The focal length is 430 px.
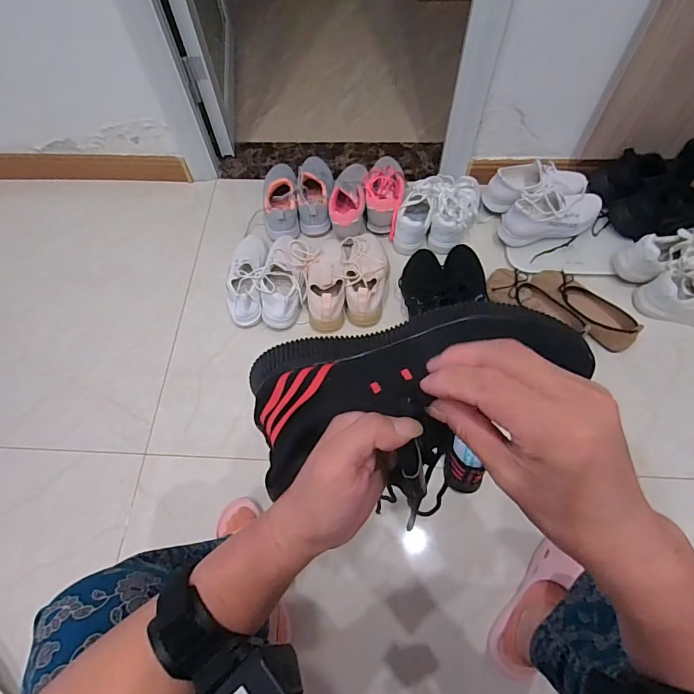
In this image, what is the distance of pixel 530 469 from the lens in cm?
20.8

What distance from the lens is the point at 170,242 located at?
111.3 centimetres

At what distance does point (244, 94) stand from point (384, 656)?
4.979 feet

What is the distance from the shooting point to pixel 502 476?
22.6 cm

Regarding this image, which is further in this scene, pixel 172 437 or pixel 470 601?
pixel 172 437

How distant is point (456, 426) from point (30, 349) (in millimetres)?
1105

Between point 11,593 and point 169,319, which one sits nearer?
point 11,593

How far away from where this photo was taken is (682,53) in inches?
32.03

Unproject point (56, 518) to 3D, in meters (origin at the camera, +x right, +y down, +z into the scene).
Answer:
(-0.544, 0.322, 0.805)

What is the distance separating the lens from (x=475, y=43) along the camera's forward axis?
85.3 centimetres

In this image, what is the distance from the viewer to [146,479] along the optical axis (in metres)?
0.836

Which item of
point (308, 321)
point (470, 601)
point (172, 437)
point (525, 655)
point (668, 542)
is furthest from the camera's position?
point (308, 321)

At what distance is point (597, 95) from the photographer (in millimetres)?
927

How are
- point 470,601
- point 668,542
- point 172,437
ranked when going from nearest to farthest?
point 668,542, point 470,601, point 172,437

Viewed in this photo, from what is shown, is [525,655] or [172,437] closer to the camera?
[525,655]

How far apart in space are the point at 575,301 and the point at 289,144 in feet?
2.874

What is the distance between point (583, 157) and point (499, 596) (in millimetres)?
970

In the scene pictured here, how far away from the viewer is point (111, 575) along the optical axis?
1.128ft

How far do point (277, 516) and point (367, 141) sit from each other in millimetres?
1220

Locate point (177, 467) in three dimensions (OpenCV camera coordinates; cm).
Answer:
(-33.2, 23.5, 84.0)

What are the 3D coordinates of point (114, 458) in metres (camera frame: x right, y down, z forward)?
(-0.461, 0.221, 0.849)

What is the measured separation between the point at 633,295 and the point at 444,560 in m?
0.705

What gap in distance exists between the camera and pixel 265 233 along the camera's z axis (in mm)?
1077
